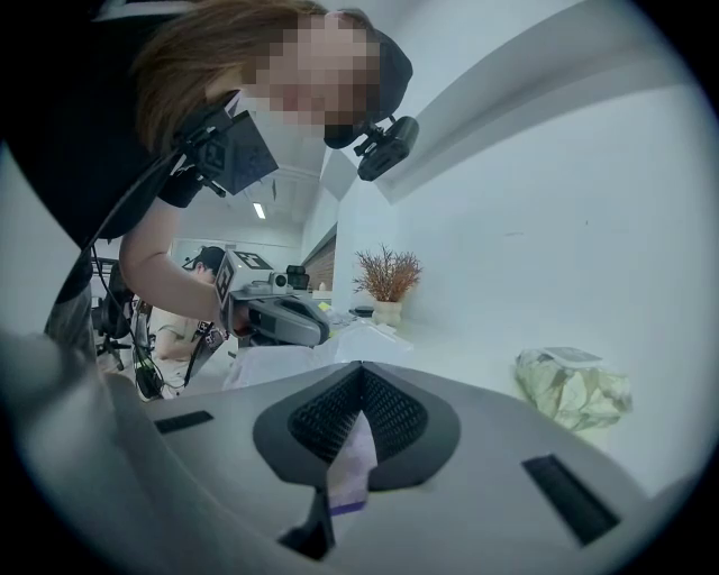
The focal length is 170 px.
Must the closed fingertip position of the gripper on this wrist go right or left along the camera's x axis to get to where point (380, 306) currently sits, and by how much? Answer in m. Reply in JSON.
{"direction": "right", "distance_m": 0.071}

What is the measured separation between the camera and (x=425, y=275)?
0.62 meters

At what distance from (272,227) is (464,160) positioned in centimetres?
568.7

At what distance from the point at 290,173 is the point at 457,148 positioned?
3.83 meters

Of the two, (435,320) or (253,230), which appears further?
(253,230)

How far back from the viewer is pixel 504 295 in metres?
0.35

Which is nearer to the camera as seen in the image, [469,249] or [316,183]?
[469,249]

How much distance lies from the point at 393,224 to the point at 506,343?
2.389ft

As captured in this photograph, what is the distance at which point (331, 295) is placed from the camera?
1.20 m

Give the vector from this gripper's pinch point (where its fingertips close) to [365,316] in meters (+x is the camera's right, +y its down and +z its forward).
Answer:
(0.025, 0.082, 0.578)

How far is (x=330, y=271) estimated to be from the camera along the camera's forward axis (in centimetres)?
223.6

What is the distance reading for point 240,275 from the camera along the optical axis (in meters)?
0.20

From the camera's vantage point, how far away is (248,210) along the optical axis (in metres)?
4.51

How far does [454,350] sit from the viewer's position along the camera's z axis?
1.140 feet

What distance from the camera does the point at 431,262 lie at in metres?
0.59

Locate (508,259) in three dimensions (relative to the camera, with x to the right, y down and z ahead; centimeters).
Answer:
(36.8, -5.8, 34.5)

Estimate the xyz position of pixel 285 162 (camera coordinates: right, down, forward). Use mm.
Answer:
(-1594, -2561, 2967)

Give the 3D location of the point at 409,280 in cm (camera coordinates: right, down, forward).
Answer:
(15.9, -1.0, 55.0)

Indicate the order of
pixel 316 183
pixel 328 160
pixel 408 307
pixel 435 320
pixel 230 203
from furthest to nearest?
pixel 230 203, pixel 316 183, pixel 328 160, pixel 408 307, pixel 435 320

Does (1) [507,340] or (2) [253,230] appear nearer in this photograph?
(1) [507,340]

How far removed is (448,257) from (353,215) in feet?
1.85

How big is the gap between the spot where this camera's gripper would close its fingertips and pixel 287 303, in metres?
0.15

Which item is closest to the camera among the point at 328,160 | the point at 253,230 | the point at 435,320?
the point at 435,320

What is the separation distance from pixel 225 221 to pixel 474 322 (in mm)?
6397

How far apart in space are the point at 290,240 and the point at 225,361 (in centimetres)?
555.8

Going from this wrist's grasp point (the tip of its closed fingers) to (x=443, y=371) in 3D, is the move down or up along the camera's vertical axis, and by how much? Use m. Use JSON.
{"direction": "down", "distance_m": 0.097}

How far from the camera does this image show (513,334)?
31.1 cm
